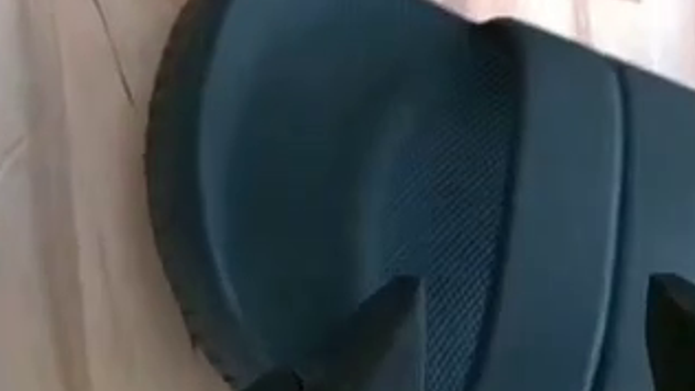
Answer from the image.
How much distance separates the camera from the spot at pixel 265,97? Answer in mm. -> ~124 millimetres
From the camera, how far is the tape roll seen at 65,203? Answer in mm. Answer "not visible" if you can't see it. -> not visible
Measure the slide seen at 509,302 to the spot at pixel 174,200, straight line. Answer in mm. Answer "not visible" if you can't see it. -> ~58 millimetres
